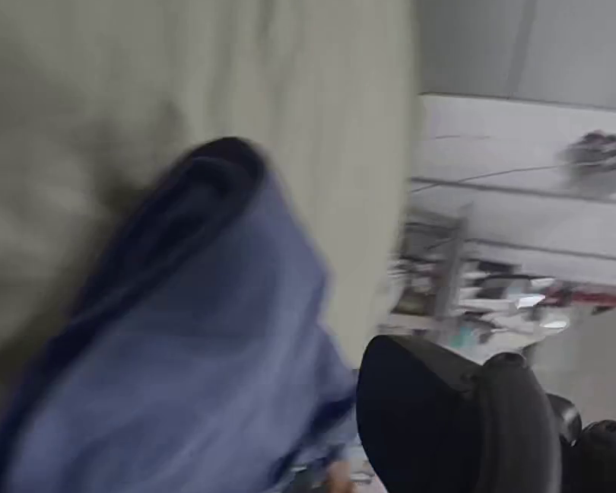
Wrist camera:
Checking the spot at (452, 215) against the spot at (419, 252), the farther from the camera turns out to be the spot at (419, 252).
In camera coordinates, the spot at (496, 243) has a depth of 2.55 m.
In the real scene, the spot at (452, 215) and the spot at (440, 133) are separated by 0.72 m, point to point.
